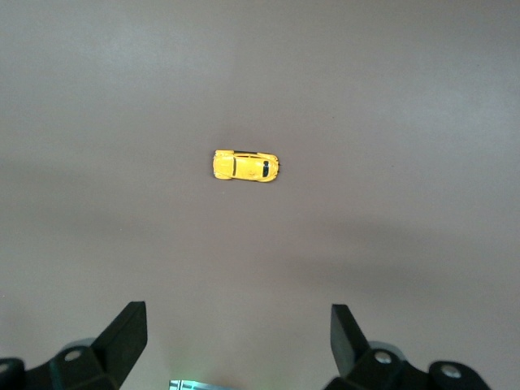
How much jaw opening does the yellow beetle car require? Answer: Close to 4.5 cm.
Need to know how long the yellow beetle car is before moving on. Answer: 10.5 cm or so.
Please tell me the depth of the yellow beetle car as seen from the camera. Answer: 50.2 cm.
